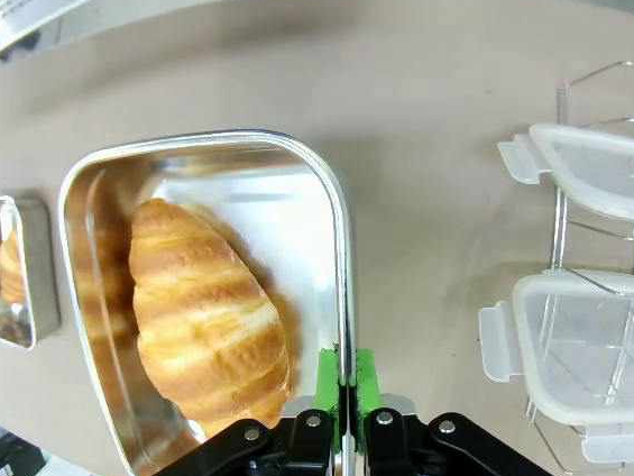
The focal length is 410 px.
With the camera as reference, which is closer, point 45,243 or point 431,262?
point 431,262

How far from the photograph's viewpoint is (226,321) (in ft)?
0.566

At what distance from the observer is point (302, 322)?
201 millimetres

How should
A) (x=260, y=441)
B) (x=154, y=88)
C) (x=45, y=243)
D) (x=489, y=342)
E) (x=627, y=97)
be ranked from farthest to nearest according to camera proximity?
(x=45, y=243) > (x=154, y=88) > (x=627, y=97) > (x=489, y=342) > (x=260, y=441)

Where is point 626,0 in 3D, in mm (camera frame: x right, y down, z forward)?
(1044, -819, 904)

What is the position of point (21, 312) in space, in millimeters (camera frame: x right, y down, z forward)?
(-409, 100, 450)

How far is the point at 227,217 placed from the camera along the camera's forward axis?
193 millimetres

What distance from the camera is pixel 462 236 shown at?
12.52 inches

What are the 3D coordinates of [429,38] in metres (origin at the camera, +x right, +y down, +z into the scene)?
(0.092, -0.166, 0.300)

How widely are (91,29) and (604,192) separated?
1844mm

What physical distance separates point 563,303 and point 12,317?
65.3 centimetres

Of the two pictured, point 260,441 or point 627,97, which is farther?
point 627,97

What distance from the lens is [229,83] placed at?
343 millimetres

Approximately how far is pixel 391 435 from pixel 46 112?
498 mm

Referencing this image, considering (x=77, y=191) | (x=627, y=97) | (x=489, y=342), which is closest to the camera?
(x=77, y=191)

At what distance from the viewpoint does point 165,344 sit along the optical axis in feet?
0.549

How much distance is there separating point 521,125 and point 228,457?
314mm

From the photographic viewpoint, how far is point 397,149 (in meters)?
0.320

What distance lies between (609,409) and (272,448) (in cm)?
18.6

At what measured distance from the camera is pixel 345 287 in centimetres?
13.3

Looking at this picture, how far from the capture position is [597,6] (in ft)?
0.847

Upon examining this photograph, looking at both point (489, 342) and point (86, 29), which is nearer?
point (489, 342)

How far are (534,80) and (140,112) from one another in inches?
14.35
